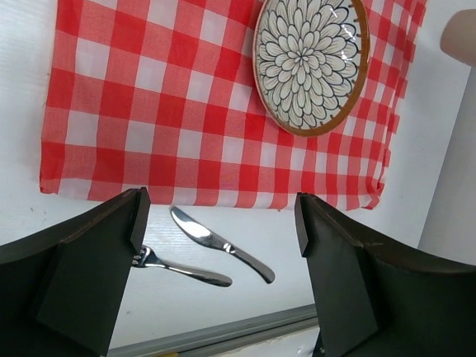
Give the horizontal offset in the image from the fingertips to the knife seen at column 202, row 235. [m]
left: 0.03 m
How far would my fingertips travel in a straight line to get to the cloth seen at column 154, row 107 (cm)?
21 cm
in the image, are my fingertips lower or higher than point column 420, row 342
higher
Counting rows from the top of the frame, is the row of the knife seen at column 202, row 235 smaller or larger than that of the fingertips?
larger
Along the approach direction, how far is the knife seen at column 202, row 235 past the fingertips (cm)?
11 cm
